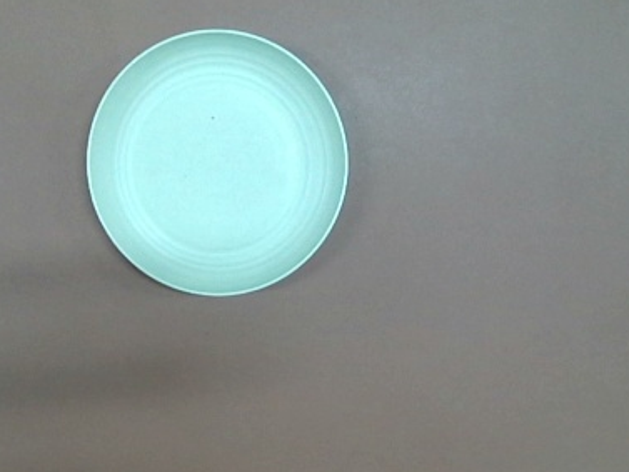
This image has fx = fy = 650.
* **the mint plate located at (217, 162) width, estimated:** 8.9 inches
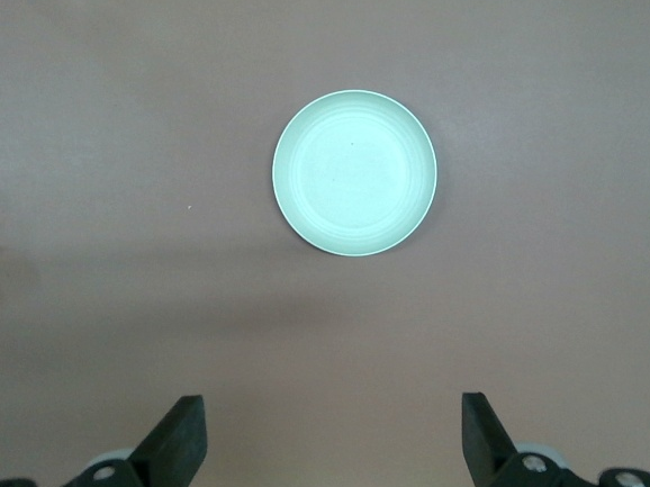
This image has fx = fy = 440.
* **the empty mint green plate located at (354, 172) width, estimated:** 8.9 inches
